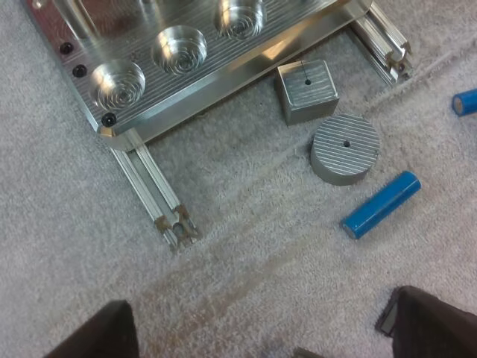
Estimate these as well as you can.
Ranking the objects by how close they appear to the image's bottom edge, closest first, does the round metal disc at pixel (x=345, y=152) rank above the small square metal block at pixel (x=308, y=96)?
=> Yes.
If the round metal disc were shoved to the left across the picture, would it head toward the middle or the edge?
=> The middle.
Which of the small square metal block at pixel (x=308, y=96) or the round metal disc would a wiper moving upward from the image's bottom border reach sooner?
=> The round metal disc.
